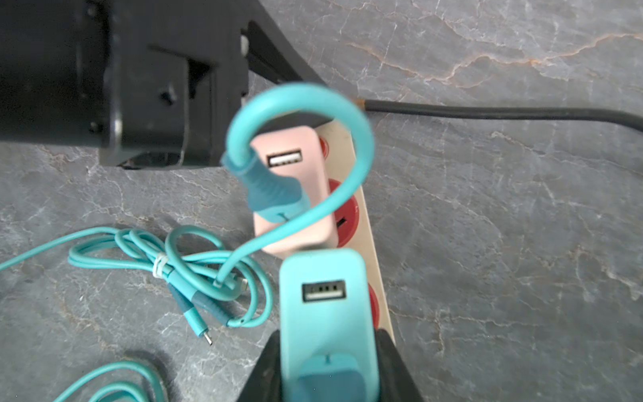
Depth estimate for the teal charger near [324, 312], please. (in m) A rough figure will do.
0.08 meters
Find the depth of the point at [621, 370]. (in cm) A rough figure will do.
14 centimeters
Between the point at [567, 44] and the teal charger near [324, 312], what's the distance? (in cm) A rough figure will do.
26 centimeters
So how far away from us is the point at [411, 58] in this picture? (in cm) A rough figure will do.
20 centimeters
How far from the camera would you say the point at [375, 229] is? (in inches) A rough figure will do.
7 inches
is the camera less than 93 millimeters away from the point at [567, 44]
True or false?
false
